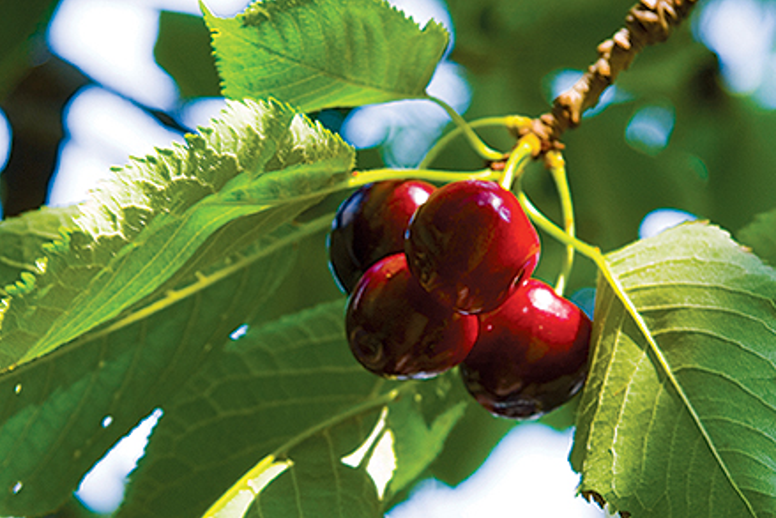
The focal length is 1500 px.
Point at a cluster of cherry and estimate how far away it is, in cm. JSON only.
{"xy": [456, 294], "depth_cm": 25.6}
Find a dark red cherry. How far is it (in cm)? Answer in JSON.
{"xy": [529, 354], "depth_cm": 26.7}
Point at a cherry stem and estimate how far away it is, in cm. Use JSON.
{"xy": [564, 213], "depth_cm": 27.8}
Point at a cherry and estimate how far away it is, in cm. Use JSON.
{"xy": [403, 324], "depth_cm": 26.3}
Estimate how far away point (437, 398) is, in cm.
30.2
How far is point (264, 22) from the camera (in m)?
0.260
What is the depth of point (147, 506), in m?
0.307
